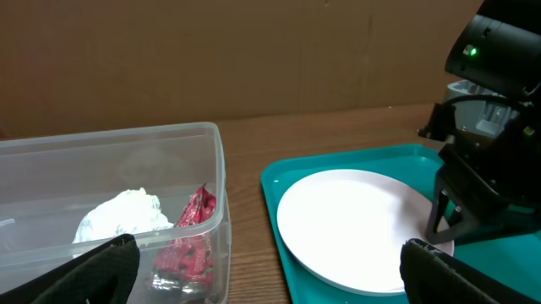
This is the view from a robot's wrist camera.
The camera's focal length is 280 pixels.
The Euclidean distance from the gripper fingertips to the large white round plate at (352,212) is 10.5 inches.
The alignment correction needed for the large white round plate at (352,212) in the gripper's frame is 3.9 inches right and 5.6 inches down.
